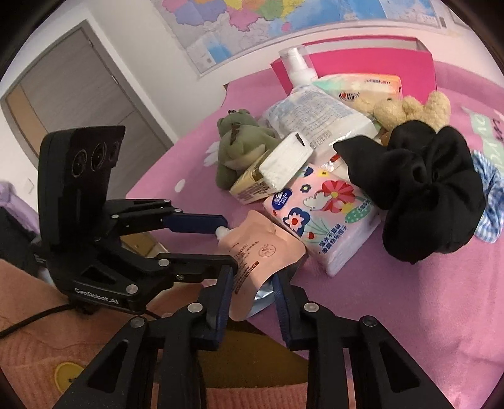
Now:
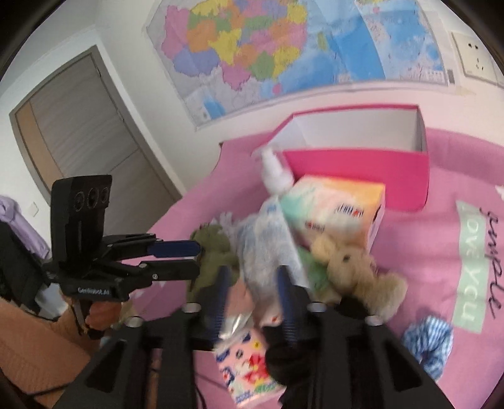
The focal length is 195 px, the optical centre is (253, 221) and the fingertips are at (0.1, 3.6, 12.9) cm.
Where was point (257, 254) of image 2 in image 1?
[299, 110]
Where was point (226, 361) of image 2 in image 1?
[291, 203]
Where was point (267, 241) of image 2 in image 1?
[307, 100]
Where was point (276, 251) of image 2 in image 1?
[320, 102]
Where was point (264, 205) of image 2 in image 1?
[293, 90]
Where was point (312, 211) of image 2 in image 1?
[344, 84]
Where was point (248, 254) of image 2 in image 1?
[288, 116]
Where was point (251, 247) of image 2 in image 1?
[290, 110]
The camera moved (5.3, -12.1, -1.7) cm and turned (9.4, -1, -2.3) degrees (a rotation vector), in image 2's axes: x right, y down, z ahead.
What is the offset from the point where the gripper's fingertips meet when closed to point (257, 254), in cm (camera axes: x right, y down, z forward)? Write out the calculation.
Match in image 1: (299, 110)
Lens distortion: too large to triangulate
Depth by eye ≈ 21.3 cm
Right of the camera = (x − centre x) × depth / focal length = (257 − 253) × 21.3 / 195 = 0.4 cm
Down from the camera = (y − centre y) × depth / focal length = (254 − 221) × 21.3 / 195 = 3.6 cm
From the fingertips = (right, down, depth) − fingertips = (0.4, 3.6, 21.3) − (0.1, 3.6, 12.9) = (0.3, 0.0, 8.4) cm
Between the fingers? no
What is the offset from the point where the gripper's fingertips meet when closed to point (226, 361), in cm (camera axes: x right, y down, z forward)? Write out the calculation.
Match in image 1: (291, 203)
Lens distortion: too large to triangulate
Depth by eye ≈ 14.7 cm
Right of the camera ≈ -2.6 cm
Down from the camera ≈ 13.3 cm
From the fingertips = (right, down, depth) − fingertips = (-2.6, 13.3, 14.7) − (0.1, 3.6, 12.9) = (-2.7, 9.7, 1.8) cm
Between the fingers? no
